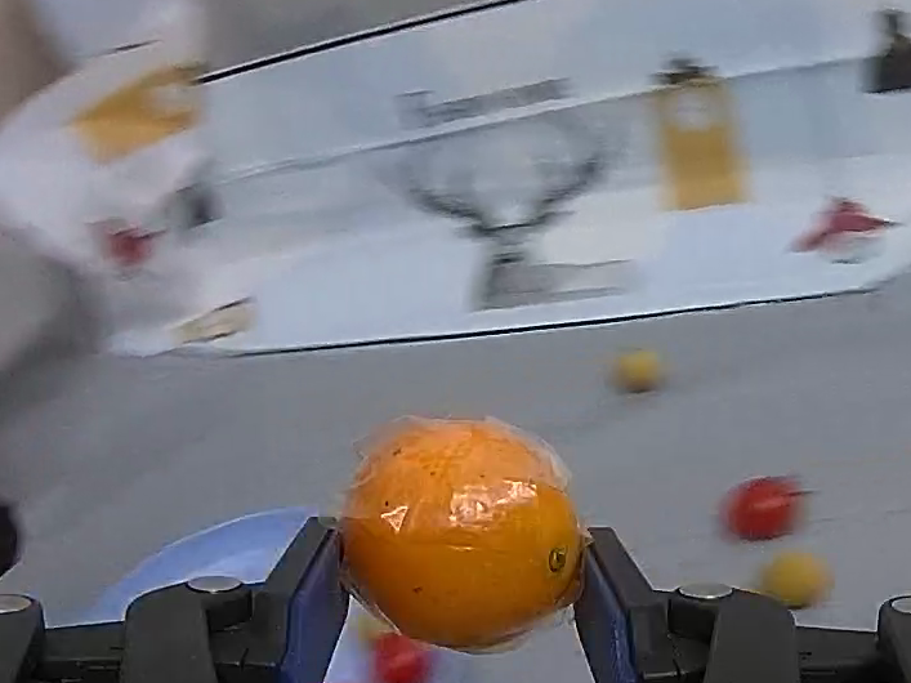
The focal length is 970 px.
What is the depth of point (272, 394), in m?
0.650
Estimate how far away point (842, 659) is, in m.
0.090
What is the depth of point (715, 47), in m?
0.675
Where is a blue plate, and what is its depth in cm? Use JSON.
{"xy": [246, 545], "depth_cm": 49.7}
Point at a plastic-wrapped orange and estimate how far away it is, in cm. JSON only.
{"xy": [460, 527], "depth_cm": 12.5}
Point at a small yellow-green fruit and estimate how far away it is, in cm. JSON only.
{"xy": [811, 580], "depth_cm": 39.5}
